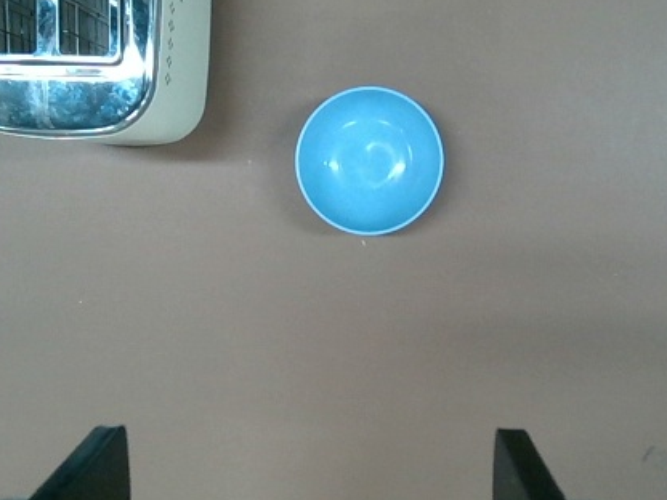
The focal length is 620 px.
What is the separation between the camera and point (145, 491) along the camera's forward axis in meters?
0.674

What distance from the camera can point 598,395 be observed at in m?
0.642

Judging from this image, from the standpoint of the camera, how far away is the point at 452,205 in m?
0.622

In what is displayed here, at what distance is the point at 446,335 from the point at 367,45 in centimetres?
30.2

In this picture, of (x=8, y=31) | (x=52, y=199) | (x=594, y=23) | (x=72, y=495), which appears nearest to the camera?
(x=72, y=495)

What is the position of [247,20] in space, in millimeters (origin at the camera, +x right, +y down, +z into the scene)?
(-84, -225, 603)

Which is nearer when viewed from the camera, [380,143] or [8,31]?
[8,31]

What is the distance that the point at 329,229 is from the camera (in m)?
0.630

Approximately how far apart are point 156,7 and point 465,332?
1.371 feet

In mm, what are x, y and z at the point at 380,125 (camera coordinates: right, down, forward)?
(45, -119, 593)

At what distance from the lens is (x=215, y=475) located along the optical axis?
66.9 centimetres

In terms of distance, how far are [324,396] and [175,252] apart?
0.214 metres

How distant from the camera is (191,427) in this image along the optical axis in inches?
26.07

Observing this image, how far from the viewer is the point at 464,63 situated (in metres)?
0.601

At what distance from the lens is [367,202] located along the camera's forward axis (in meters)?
0.601

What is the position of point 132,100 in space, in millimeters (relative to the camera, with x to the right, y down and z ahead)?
(-145, -108, 446)

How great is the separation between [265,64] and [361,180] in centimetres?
14.9

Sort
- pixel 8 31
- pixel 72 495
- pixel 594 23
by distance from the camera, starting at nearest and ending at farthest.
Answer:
pixel 72 495 < pixel 8 31 < pixel 594 23

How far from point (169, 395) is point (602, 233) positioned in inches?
18.72

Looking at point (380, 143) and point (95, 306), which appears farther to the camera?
point (95, 306)

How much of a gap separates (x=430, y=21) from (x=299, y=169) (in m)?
0.195

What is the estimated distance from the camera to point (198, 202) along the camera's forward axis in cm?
63.0
